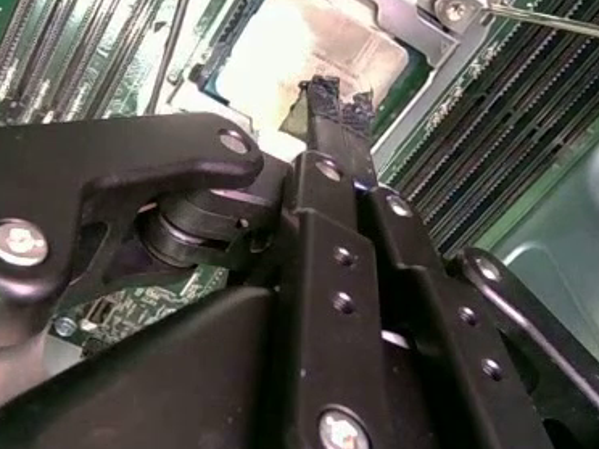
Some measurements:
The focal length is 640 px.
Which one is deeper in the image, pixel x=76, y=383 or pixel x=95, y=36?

pixel x=95, y=36

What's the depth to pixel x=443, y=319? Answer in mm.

93 millimetres

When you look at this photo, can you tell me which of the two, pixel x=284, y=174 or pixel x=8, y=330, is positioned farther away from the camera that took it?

pixel x=284, y=174

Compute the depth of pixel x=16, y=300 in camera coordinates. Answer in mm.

66 millimetres

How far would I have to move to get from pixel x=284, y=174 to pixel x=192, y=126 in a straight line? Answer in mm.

23 millimetres

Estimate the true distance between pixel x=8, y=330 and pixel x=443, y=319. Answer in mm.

57 millimetres

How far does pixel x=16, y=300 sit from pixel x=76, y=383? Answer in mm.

11 millimetres

